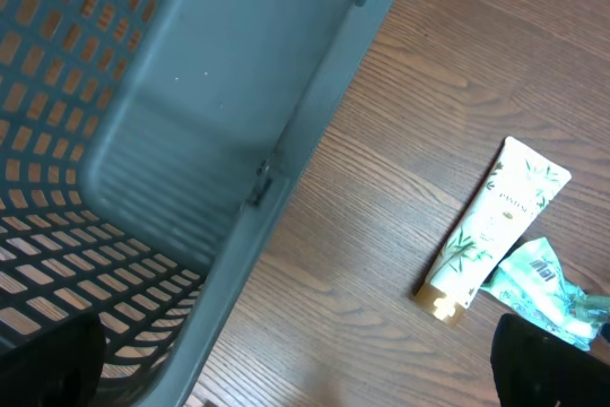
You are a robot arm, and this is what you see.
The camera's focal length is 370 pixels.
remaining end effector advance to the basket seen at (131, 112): 15.6 inches
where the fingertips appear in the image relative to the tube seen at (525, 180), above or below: below
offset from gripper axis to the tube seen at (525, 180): right by 9.8 inches / down by 3.0 inches
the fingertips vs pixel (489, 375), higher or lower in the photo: higher
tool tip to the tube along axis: 11.5 inches
